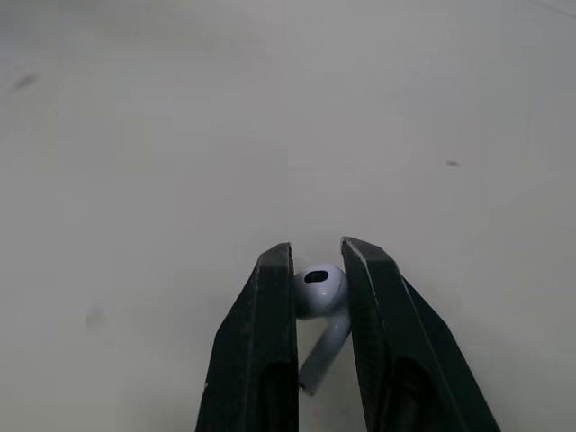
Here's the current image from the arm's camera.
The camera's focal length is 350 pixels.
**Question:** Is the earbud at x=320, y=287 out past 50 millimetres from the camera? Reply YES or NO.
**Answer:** YES.

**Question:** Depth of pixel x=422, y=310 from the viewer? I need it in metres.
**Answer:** Estimated at 0.069 metres.

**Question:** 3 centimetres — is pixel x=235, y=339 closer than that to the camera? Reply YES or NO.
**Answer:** NO.

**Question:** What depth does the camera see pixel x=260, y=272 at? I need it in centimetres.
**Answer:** It's about 7.7 centimetres away.

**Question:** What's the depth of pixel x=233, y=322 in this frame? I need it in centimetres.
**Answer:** 6.9 centimetres.

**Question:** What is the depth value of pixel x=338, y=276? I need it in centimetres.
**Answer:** The camera is 8.8 centimetres from pixel x=338, y=276.

